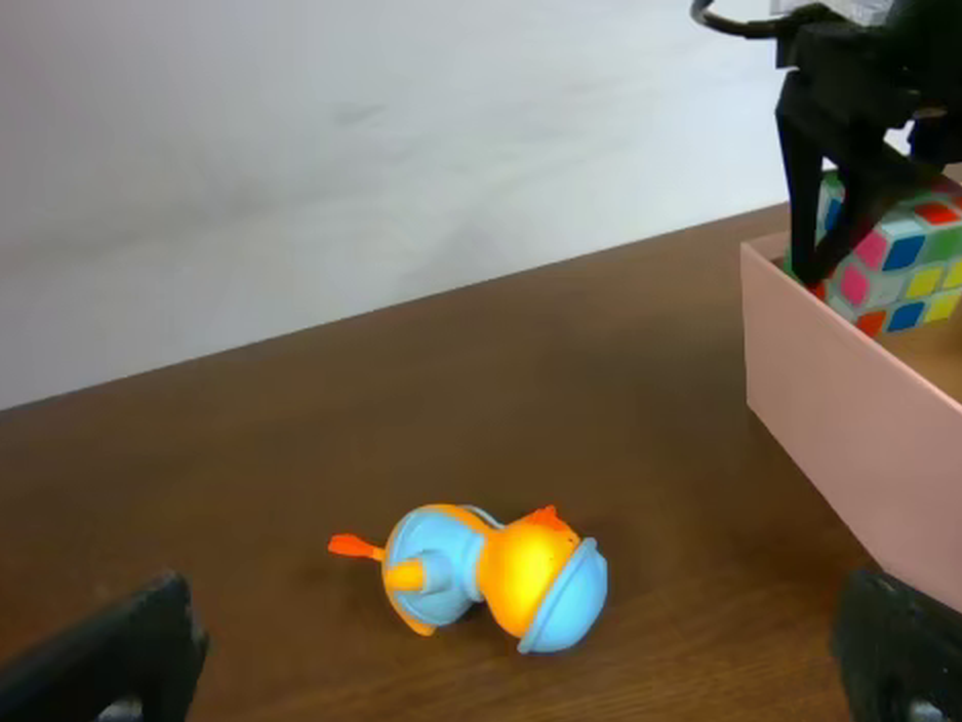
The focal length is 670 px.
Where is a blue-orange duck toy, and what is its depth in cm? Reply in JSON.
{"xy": [460, 560], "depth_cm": 27.7}
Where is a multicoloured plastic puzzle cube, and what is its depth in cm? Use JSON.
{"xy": [897, 286], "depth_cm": 28.6}
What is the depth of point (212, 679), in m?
0.307
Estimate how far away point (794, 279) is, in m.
0.316
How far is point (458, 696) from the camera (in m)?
0.272
